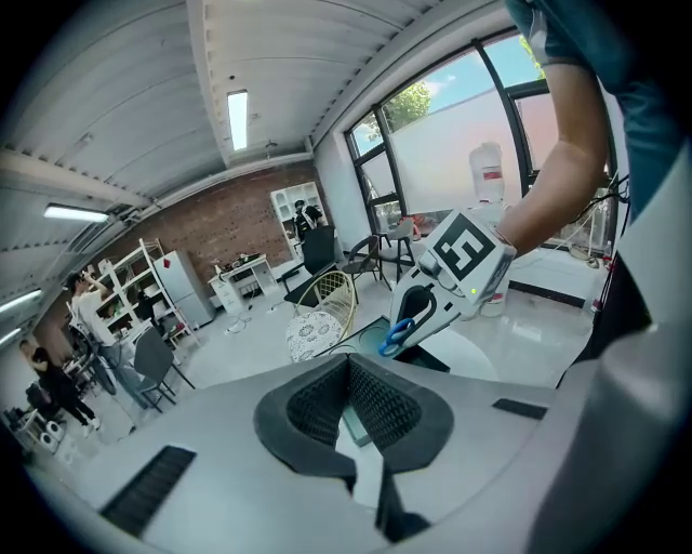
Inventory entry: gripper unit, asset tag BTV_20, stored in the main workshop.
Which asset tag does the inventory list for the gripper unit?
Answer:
The gripper unit's asset tag is BTV_20.
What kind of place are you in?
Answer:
I'm in a large indoor workspace with a brick wall, shelves, chairs and big windows.
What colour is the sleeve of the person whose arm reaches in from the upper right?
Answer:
Teal blue
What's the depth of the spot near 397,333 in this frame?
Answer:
around 0.27m
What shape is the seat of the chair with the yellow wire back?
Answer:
Its patterned seat looks round.
